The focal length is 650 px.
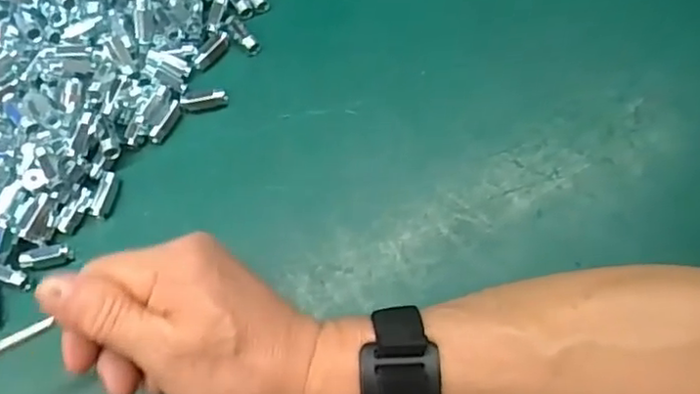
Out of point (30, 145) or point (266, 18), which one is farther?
point (266, 18)

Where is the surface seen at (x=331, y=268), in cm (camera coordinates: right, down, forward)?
(-1.0, 4.1, 36.8)

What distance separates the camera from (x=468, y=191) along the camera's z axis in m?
0.381

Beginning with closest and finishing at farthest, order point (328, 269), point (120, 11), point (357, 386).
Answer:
point (357, 386) < point (328, 269) < point (120, 11)

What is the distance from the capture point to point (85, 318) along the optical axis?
0.909 feet

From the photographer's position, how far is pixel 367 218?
37.7 cm

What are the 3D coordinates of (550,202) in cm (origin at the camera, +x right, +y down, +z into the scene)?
(11.6, 0.3, 37.4)

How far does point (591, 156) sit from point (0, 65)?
354 mm

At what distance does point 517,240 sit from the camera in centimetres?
36.7

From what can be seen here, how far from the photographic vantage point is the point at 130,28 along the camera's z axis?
0.407 metres

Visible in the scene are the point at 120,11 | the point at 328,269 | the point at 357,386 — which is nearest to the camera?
the point at 357,386

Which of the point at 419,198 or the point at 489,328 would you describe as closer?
the point at 489,328

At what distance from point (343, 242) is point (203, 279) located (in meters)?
0.108

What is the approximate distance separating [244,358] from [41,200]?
0.173 metres

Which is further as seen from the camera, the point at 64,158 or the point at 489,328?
the point at 64,158

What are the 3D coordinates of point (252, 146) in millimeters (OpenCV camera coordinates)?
(-60, -31, 399)

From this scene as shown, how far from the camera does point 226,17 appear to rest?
0.421m

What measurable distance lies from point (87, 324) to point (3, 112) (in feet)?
0.565

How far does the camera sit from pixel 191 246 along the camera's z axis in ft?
0.953

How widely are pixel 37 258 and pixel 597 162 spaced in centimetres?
32.8

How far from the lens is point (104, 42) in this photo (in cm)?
40.0

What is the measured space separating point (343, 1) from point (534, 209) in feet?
0.611

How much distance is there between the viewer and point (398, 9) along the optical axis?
0.430 metres
